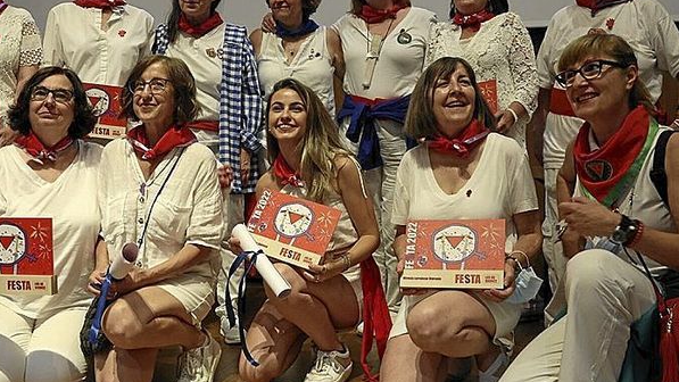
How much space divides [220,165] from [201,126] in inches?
13.8

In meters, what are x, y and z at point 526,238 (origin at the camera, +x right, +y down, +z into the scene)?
(0.59, 0.15, 2.31)

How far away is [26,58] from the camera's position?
2955 mm

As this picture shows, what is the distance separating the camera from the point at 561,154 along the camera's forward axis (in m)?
2.94

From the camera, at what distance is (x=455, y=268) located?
83.7 inches

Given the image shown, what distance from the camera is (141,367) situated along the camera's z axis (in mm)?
2326

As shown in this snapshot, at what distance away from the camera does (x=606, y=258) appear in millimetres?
1863

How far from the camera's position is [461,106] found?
2324 mm

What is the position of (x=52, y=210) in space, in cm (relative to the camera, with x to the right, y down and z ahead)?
(-95, 7, 239)

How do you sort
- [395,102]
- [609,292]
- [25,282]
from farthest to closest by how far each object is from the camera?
[395,102], [25,282], [609,292]

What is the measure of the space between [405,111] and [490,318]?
3.45 feet

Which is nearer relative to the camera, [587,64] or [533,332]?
[587,64]

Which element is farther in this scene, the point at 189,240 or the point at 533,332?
the point at 533,332

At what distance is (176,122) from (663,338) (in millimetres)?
1629

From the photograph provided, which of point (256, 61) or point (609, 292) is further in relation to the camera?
point (256, 61)

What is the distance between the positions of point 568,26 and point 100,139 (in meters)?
1.96

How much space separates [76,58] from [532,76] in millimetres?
1881

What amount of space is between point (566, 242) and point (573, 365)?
419 millimetres

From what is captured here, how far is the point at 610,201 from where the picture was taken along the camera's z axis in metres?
1.97

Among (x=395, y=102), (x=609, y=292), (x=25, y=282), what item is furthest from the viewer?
(x=395, y=102)

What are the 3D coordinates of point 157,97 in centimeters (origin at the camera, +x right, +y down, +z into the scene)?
(-61, -31, 242)

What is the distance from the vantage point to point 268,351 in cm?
247

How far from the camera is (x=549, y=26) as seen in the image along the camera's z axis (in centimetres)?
306
